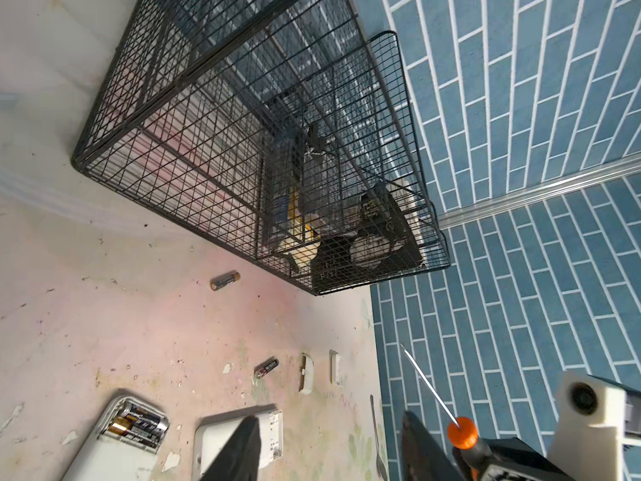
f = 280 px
What's the range from the camera to the surface at (x=580, y=12)?
42.8 cm

Depth of the surface at (x=615, y=311) minus depth of the surface at (x=50, y=175)?
36.2 cm

How far away does the surface at (x=271, y=376) sit from the point where this was shot?
38.8 cm

Which is the more distant of the surface at (x=346, y=471) and the surface at (x=194, y=183)?
The surface at (x=346, y=471)

Please report the distance between the lens and the surface at (x=549, y=30).
44.7 cm

how far between the surface at (x=271, y=376) and the surface at (x=615, y=311)
74.6 cm

How distant is the surface at (x=549, y=30) from the surface at (x=50, y=175)?
65.0 cm

